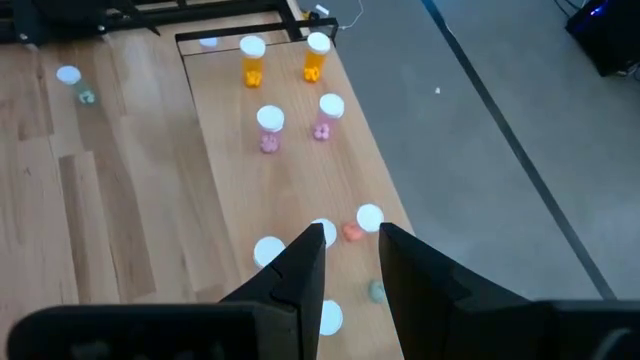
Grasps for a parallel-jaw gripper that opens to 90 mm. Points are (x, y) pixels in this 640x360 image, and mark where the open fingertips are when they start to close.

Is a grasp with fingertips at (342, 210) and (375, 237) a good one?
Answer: Yes

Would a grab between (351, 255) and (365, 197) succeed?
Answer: Yes

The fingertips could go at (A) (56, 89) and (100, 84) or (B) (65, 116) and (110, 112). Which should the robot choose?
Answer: A

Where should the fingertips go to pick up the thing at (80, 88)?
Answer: [[62, 94], [94, 79]]

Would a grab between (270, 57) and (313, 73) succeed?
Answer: No

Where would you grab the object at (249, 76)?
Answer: [[232, 60], [272, 66]]

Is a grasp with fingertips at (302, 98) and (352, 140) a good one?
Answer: Yes

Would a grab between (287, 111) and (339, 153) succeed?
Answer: No

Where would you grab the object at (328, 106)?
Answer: [[307, 111], [347, 126]]

